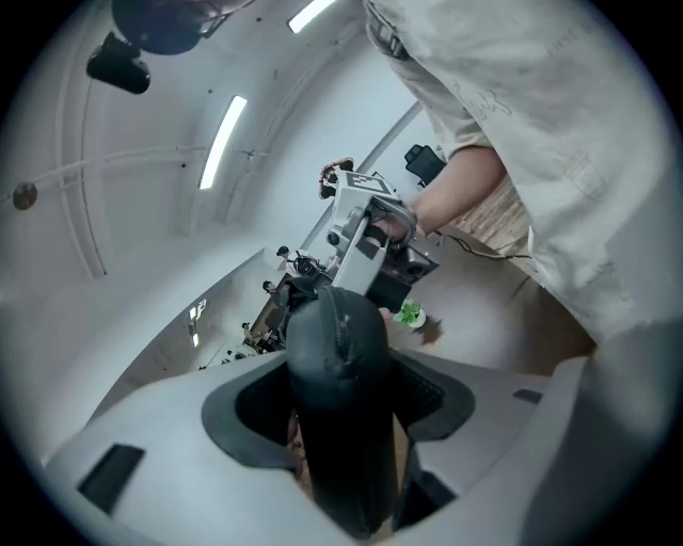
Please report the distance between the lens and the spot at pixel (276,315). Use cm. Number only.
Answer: 460.4
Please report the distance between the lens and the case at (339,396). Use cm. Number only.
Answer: 7.1
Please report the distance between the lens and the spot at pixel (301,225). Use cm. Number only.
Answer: 317.8
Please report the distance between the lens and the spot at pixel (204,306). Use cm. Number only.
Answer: 353.6
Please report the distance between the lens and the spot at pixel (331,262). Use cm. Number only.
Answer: 318.4
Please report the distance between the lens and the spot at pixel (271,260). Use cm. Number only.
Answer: 352.4
